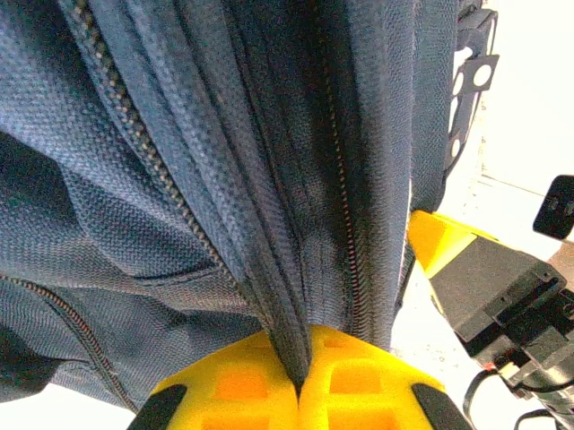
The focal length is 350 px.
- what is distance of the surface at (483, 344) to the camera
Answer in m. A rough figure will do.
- Roughly 0.20 metres from the viewpoint.
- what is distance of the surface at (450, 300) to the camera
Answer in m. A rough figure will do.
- Roughly 0.20 metres from the viewpoint.
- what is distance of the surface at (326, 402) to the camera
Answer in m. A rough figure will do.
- Roughly 0.06 metres from the viewpoint.
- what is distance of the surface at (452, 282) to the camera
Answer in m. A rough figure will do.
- Roughly 0.20 metres from the viewpoint.
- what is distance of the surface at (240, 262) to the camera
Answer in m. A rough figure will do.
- Roughly 0.07 metres from the viewpoint.
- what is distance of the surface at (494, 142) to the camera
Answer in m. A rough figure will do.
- Roughly 0.71 metres from the viewpoint.
